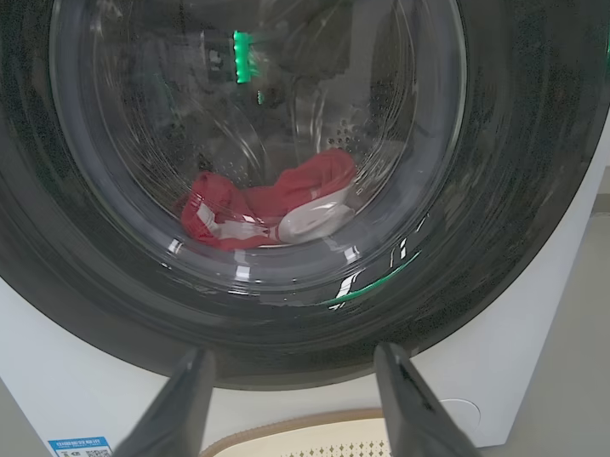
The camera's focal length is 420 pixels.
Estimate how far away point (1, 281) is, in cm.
34.8
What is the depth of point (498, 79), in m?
0.28
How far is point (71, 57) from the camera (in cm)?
28.8
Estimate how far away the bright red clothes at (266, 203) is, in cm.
42.7
